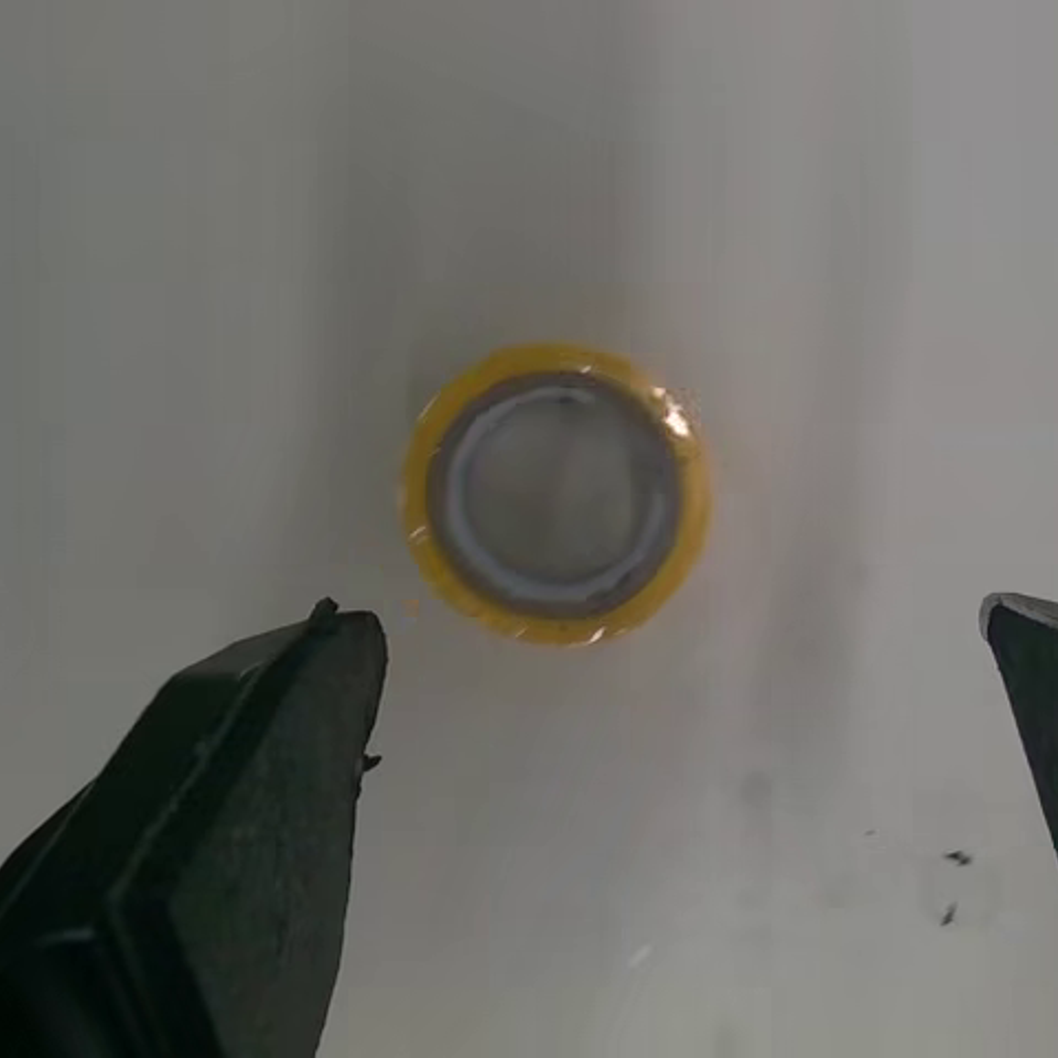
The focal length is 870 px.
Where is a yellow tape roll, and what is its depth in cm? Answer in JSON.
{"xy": [514, 364], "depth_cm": 13.2}
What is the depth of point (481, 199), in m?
0.13
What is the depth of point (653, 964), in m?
0.15
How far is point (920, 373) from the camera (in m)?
0.14
